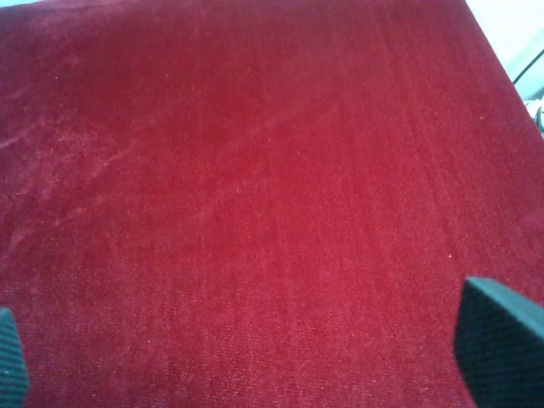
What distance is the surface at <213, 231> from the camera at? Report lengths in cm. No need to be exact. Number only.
42
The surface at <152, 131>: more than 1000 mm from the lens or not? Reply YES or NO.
NO
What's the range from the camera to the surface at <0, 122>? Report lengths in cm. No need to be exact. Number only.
49
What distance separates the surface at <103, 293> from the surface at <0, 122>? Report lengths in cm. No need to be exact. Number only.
21
